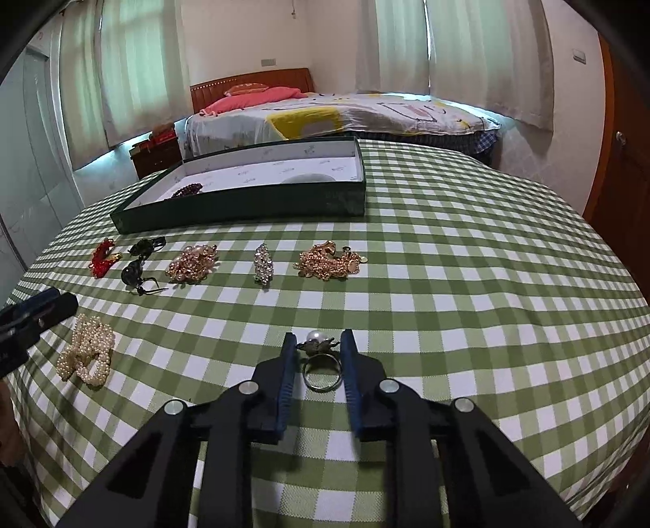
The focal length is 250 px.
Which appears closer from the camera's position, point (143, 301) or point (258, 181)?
point (143, 301)

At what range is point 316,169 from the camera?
0.332 metres

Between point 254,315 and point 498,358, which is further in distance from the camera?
point 254,315

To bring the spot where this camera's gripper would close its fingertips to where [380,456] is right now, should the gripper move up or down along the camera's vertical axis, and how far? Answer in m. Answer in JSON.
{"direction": "down", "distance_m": 0.038}

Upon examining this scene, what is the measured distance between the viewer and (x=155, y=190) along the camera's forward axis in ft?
1.081

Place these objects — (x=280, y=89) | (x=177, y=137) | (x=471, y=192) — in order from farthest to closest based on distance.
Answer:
1. (x=280, y=89)
2. (x=177, y=137)
3. (x=471, y=192)

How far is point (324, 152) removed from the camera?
36.7 cm

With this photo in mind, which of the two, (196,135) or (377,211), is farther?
(196,135)

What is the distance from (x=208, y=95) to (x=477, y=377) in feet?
8.994

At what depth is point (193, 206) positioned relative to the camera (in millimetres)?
227

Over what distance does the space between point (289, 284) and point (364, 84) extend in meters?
2.269

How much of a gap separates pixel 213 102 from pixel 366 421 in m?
2.717

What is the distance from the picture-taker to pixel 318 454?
8.7 cm

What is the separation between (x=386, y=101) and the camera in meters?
0.976

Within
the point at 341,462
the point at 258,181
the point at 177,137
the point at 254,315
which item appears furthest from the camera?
the point at 177,137

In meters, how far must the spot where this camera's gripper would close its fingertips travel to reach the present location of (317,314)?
0.023

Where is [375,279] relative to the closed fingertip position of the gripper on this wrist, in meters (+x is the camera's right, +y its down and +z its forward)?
(0.037, -0.036, 0.034)

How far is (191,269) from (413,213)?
20.6cm

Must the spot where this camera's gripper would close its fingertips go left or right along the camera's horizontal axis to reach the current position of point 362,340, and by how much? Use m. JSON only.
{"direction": "right", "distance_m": 0.023}

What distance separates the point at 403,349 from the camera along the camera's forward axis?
0.404ft

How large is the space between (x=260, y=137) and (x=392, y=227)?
0.524 m

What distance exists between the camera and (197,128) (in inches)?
53.68

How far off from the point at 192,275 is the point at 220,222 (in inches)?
3.47

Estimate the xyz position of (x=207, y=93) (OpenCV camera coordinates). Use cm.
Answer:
(-107.4, -181.8, 175.0)

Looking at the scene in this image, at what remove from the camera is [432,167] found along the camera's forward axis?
0.335m

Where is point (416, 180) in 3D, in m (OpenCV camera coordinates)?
(0.129, -0.129, 0.290)

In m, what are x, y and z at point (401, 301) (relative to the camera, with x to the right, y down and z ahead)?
(0.052, 0.014, 0.147)
